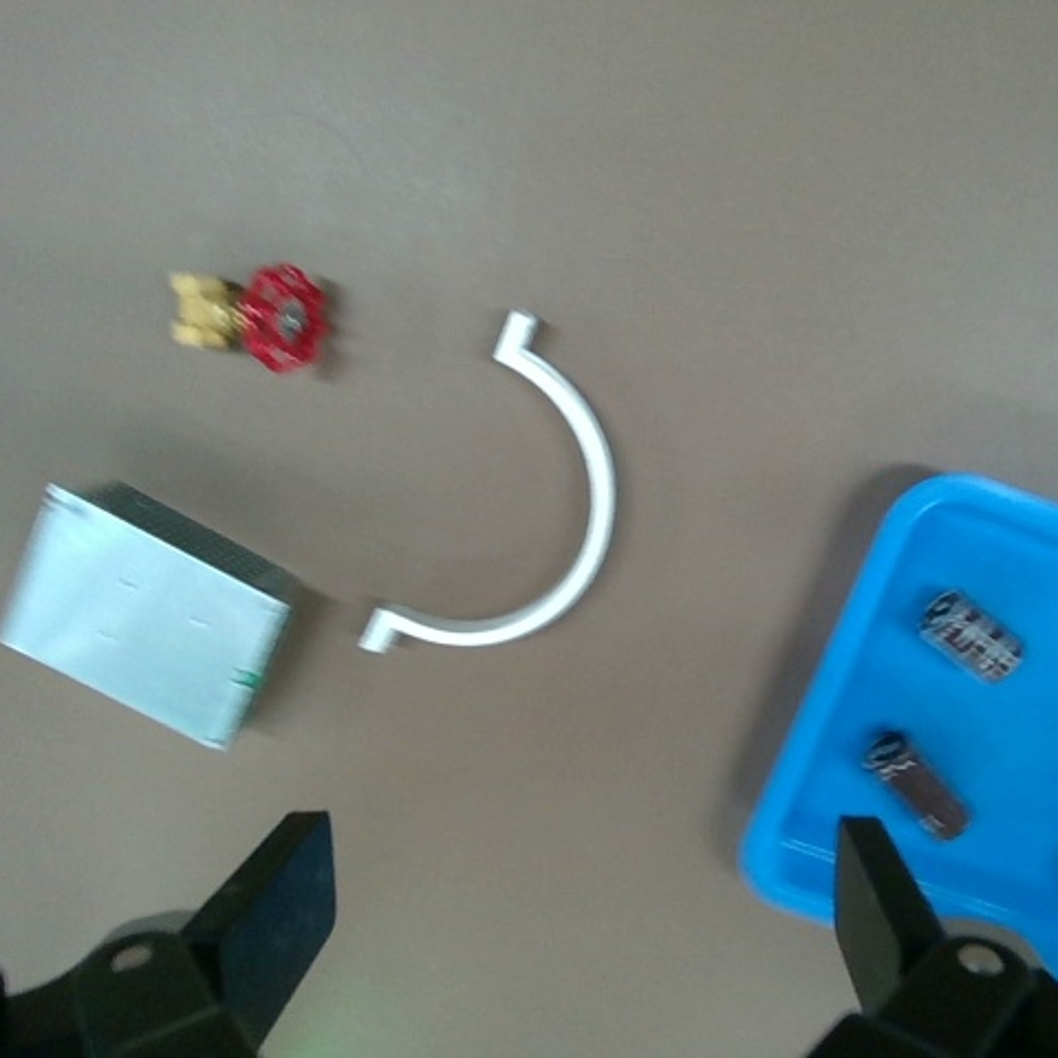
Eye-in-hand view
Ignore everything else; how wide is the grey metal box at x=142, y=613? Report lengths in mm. 137 millimetres
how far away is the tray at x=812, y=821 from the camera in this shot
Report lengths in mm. 500 millimetres
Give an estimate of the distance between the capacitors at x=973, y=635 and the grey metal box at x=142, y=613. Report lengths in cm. 43.4 centimetres
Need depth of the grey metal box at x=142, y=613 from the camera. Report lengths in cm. 44.6 centimetres
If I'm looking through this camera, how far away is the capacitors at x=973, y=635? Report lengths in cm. 43.9 centimetres
